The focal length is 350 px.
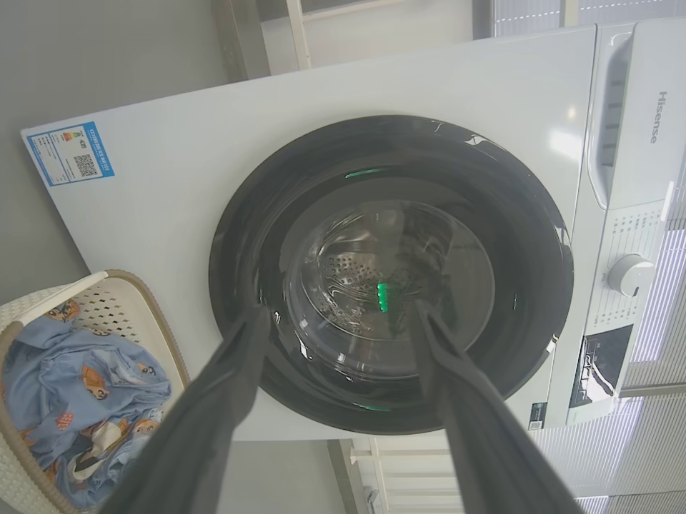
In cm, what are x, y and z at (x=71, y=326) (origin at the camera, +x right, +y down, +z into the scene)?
(-34.2, 8.8, 44.3)

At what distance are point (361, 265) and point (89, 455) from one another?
1.322 ft

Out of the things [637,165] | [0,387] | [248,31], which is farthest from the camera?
[248,31]

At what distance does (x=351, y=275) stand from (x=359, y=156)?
0.642 feet

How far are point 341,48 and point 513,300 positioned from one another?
86.7cm

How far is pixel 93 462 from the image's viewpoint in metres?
0.409

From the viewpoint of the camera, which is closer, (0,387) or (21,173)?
(0,387)

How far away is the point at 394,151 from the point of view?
0.361 m

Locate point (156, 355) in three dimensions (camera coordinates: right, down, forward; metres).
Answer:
(-0.269, 0.141, 0.513)

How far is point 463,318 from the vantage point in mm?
501

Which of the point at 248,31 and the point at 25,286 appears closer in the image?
the point at 25,286

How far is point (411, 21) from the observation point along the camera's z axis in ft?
3.076

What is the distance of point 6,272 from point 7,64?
265 millimetres

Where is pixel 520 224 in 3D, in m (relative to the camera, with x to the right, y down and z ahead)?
(0.197, -0.036, 0.392)

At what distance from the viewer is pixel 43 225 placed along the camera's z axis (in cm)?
46.5

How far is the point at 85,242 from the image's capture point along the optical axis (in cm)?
48.4

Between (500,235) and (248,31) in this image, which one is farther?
(248,31)

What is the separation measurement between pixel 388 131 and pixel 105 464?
50.0cm

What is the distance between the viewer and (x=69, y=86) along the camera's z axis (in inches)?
20.23

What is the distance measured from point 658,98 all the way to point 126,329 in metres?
0.691

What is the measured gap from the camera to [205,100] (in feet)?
1.248

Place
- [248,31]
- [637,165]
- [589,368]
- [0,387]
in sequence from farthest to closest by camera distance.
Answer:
[248,31]
[589,368]
[637,165]
[0,387]

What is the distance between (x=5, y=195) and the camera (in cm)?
42.0
